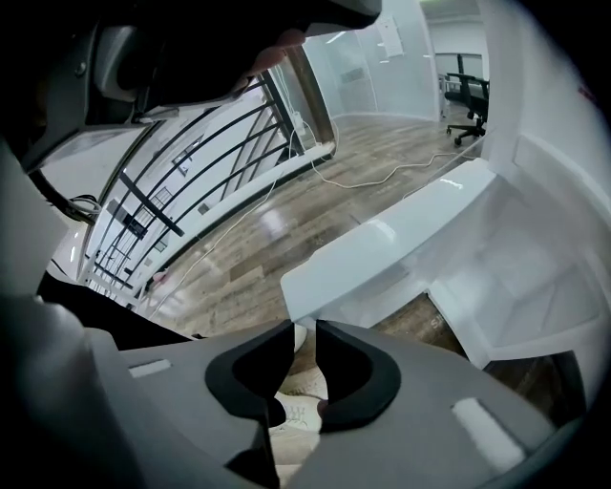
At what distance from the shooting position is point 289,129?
955 mm

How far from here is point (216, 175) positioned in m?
1.172

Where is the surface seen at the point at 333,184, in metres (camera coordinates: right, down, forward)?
(0.176, -0.399, 0.859)

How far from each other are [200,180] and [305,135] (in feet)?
3.366

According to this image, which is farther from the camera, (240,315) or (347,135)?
(347,135)

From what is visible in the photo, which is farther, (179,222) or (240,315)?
(179,222)

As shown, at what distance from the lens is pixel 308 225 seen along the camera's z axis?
71.4cm

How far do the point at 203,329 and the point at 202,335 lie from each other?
33 mm

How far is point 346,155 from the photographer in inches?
42.44

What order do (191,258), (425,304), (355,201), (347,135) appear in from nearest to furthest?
(425,304) < (355,201) < (191,258) < (347,135)

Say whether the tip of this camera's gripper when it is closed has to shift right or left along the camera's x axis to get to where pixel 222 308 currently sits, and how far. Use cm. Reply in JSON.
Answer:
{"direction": "left", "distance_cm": 38.5}

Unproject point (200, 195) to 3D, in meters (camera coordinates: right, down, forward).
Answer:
(-1.018, -0.510, 1.173)

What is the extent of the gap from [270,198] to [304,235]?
54.7cm

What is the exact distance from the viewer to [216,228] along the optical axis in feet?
3.651

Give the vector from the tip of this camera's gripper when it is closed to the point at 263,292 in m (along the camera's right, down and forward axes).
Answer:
(-0.172, 0.135, 0.468)

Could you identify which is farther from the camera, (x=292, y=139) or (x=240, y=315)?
(x=292, y=139)

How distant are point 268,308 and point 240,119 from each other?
1.494 meters

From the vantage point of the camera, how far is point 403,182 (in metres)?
0.659

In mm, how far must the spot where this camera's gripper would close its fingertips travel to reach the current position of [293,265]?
499

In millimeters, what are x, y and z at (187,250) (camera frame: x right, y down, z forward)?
(-1105, 27, 1126)

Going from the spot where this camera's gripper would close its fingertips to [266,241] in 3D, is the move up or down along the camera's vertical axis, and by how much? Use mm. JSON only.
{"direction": "up", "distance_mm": 88}

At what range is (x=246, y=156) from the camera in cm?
207.2

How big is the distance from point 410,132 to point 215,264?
211.2cm

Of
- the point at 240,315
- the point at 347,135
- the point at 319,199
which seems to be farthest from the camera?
the point at 347,135

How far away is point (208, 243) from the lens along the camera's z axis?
1021mm

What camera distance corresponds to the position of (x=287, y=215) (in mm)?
827

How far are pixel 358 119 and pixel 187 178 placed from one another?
2.655 metres
